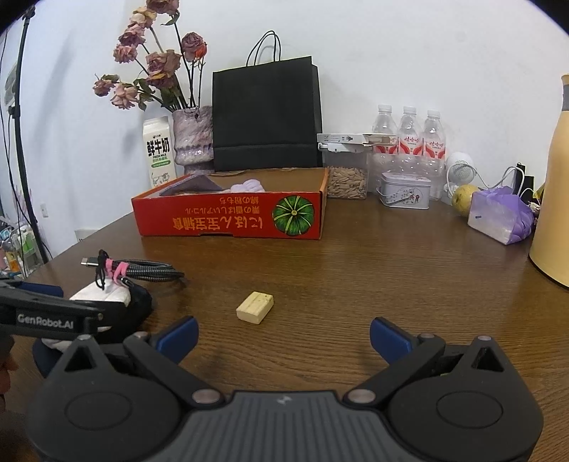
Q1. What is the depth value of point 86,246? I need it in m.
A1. 0.417 meters.

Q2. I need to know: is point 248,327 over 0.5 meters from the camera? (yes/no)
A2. No.

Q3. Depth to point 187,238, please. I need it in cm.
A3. 41.0 centimeters.

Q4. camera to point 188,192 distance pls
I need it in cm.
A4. 45.2 centimeters.

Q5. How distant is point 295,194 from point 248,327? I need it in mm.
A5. 199 millimeters.

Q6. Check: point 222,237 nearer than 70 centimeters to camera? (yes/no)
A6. Yes.

